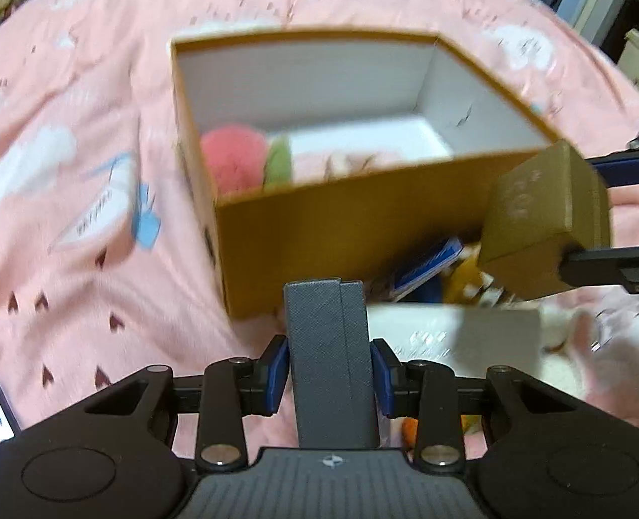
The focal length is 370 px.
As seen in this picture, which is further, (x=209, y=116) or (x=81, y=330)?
(x=209, y=116)

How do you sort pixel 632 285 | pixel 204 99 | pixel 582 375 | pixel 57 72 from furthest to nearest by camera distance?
pixel 57 72, pixel 204 99, pixel 582 375, pixel 632 285

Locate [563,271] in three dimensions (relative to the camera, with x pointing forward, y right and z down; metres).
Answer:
(0.140, 0.108, 0.006)

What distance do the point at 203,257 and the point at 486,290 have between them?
0.225 m

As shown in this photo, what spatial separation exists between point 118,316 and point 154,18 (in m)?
0.592

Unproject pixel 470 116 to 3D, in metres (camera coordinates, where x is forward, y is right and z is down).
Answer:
(0.372, 0.168, -0.159)

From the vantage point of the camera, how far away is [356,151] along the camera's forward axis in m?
0.397

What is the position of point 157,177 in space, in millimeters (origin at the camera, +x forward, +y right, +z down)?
(348, -164, -82)

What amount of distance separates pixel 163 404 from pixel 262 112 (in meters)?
0.356

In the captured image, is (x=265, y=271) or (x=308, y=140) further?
(x=308, y=140)

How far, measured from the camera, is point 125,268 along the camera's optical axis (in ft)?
0.860

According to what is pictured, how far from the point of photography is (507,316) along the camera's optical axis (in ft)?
0.807

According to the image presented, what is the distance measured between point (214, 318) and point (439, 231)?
0.182 metres

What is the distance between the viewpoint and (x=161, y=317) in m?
0.236

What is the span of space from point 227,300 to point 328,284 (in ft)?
0.384

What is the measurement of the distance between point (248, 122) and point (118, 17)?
43.7 cm

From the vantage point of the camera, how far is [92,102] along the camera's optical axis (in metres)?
0.322

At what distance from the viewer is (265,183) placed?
0.896 feet

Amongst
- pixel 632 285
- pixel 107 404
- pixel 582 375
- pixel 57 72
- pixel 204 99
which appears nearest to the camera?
pixel 107 404

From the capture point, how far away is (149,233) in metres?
0.312

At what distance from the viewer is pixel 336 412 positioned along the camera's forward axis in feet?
0.430

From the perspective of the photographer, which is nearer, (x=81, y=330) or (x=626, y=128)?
(x=81, y=330)

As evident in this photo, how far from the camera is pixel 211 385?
93 millimetres
